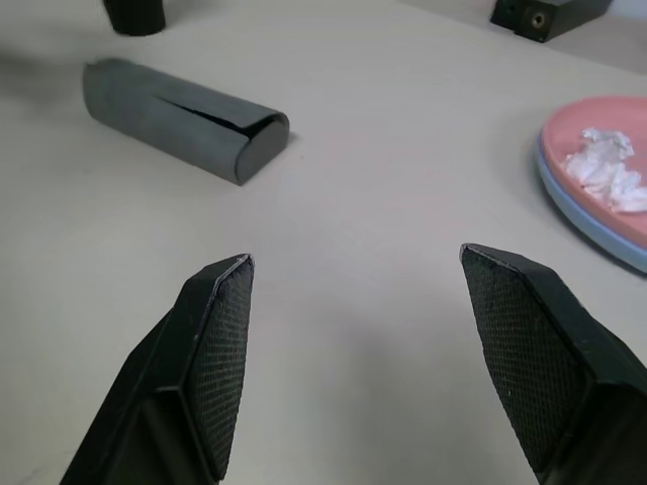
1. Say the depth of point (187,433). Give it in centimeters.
about 6.0 cm
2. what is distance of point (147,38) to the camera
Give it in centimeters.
about 44.0 cm
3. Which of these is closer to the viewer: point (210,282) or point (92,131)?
point (210,282)
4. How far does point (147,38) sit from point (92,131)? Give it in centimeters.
about 18.9 cm
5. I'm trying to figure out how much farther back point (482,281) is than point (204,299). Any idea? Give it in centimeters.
about 2.0 cm
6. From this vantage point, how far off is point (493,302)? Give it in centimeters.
about 8.5 cm
